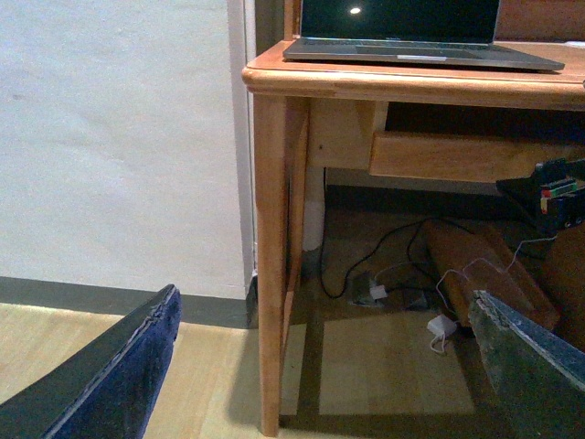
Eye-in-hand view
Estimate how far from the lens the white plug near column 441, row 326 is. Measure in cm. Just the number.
98
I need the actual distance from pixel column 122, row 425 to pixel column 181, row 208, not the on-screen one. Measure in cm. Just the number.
76
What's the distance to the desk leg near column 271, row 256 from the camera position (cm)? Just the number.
51
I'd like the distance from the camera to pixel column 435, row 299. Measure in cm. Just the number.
108
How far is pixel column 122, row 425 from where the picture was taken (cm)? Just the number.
7
